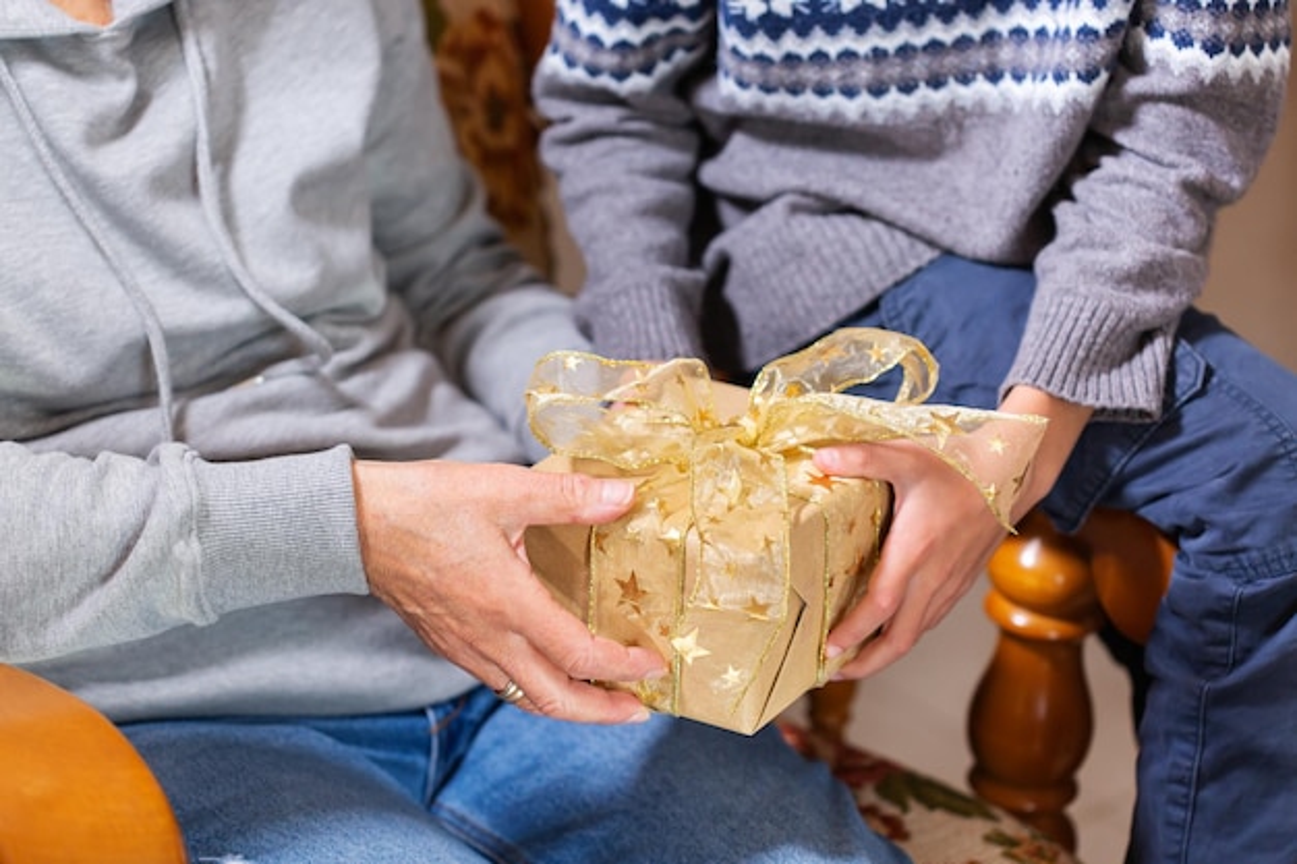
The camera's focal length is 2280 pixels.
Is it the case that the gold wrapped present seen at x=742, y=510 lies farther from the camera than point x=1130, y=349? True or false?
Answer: False
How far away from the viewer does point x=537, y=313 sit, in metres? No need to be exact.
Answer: Around 1.15 metres
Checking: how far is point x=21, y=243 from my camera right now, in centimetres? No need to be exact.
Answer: Around 96 centimetres
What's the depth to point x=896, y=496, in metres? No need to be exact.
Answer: Around 0.92 metres
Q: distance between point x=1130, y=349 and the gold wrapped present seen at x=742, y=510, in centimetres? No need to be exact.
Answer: Around 24 centimetres
